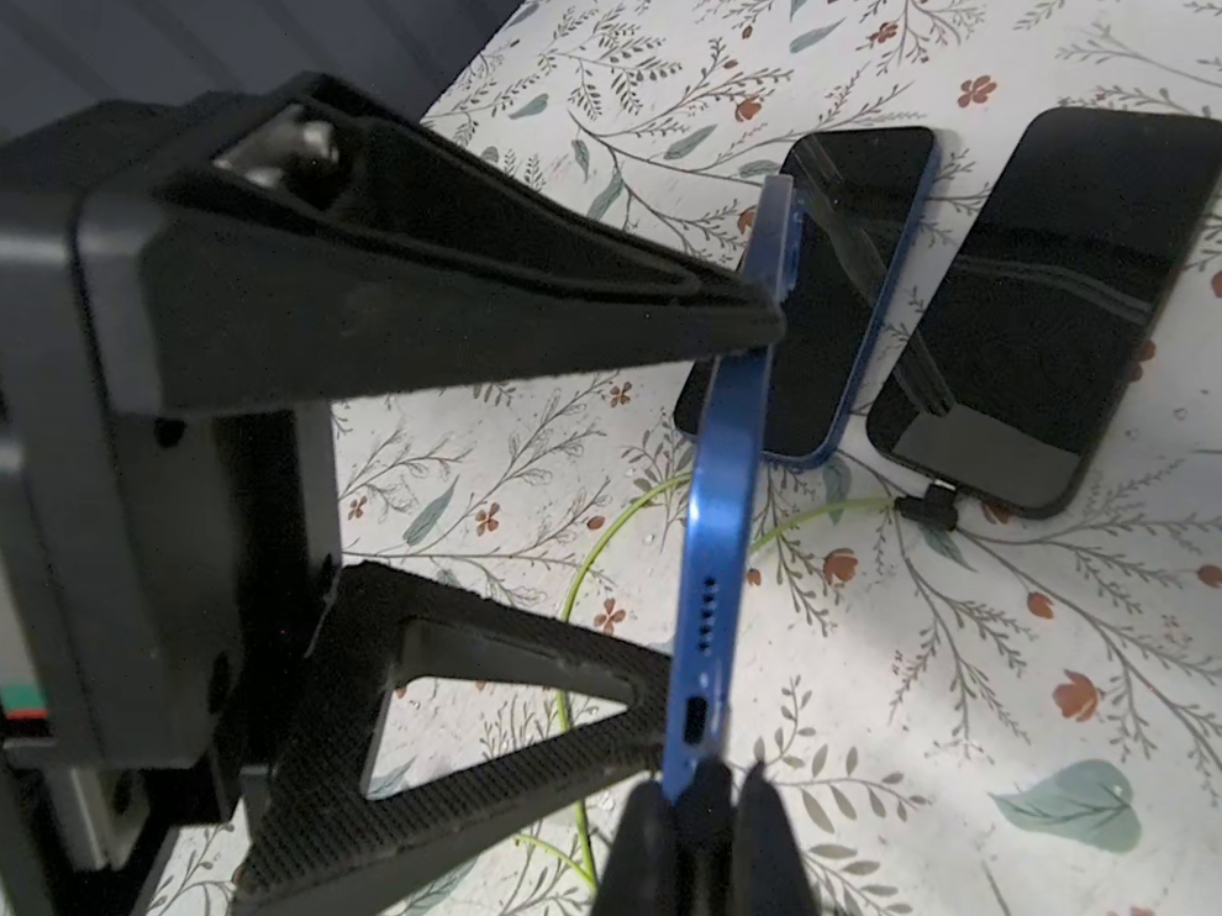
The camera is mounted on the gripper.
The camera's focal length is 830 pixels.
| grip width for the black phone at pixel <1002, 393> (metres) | 0.07 |
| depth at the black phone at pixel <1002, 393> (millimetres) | 269 |
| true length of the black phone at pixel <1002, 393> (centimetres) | 15 |
